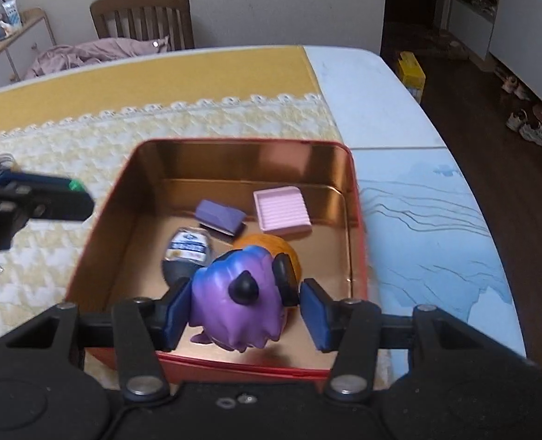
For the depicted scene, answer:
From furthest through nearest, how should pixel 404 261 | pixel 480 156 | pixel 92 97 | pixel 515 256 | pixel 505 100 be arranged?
pixel 505 100
pixel 480 156
pixel 515 256
pixel 92 97
pixel 404 261

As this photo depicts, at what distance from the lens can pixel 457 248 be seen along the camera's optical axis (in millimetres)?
278

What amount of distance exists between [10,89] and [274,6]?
2.979 feet

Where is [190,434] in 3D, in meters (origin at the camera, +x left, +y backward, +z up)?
(0.012, -0.046, -0.034)

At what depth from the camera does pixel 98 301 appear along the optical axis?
0.23 m

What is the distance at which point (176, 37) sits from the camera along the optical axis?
979mm

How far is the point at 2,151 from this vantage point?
1.295 feet

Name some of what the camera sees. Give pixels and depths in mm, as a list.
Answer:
- small bottle (185, 253): 251 mm
- wooden chair (141, 16): 995 mm
- red tin box (125, 185): 263 mm
- pink ridged block (282, 209): 292 mm
- purple block (219, 216): 277 mm

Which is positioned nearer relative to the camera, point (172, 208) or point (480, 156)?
point (172, 208)

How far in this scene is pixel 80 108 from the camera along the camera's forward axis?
443mm

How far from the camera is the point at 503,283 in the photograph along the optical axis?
0.25 metres

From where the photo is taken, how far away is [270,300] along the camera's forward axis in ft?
0.43

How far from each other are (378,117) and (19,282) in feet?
1.43

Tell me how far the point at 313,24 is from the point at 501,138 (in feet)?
3.93

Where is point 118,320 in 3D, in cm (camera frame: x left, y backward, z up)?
(3.9, -8.2, -2.7)

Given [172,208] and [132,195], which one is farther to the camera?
[172,208]

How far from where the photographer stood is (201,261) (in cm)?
24.9

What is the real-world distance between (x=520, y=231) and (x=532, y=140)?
74.9cm
